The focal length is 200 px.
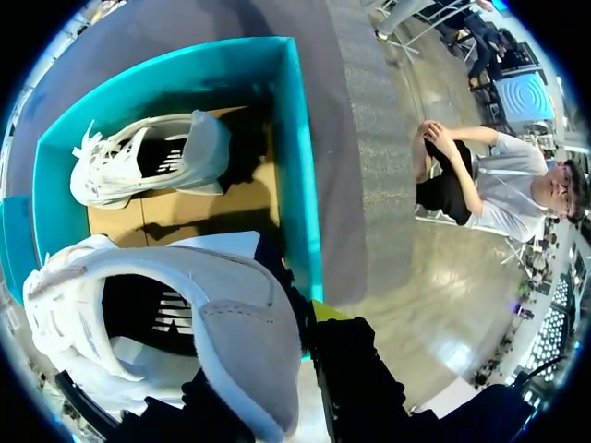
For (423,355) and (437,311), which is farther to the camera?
(423,355)

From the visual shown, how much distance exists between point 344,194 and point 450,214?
2.157ft

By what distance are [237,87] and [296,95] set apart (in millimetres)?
112

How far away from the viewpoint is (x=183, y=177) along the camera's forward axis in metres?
0.15

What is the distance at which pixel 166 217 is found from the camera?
0.773ft

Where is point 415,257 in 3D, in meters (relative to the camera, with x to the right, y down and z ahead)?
(0.943, 0.249, 1.303)

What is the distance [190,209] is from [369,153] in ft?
0.94

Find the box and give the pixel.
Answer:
(115, 221)

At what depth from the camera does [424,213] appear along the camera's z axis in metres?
0.96

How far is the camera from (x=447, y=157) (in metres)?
0.56

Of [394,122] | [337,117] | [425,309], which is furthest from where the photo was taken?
[425,309]

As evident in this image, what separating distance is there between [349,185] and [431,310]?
6.589 ft

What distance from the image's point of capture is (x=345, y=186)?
284 millimetres

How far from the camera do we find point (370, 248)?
31.0cm

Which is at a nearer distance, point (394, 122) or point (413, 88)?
point (394, 122)

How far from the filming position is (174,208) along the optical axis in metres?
0.24

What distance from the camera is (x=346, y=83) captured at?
0.855ft

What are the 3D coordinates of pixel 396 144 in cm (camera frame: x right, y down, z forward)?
(18.3, -14.6, 29.3)
